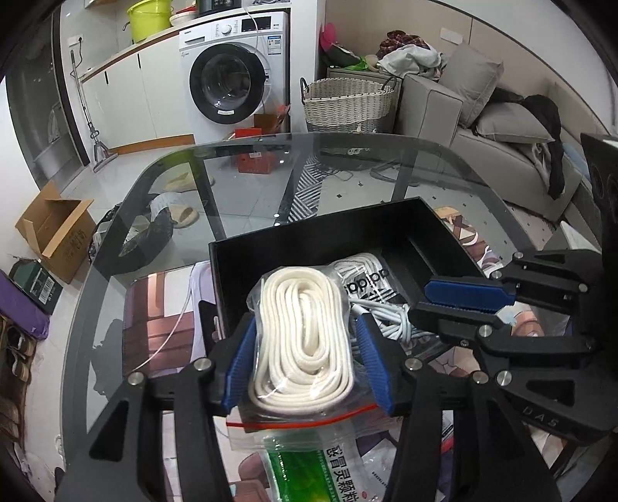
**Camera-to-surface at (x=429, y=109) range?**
0.798 meters

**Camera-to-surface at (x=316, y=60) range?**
0.908 meters

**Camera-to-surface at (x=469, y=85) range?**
0.718 meters

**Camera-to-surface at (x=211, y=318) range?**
0.133 meters

